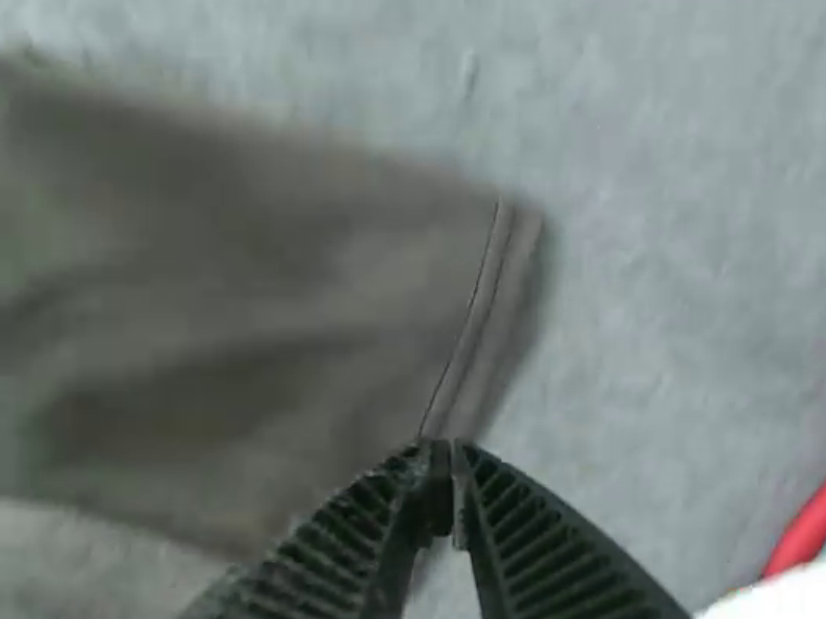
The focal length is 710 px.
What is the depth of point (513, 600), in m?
0.092
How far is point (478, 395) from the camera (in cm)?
25.8
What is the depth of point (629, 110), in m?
0.245
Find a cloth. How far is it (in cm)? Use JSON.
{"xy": [245, 307], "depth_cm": 25.4}
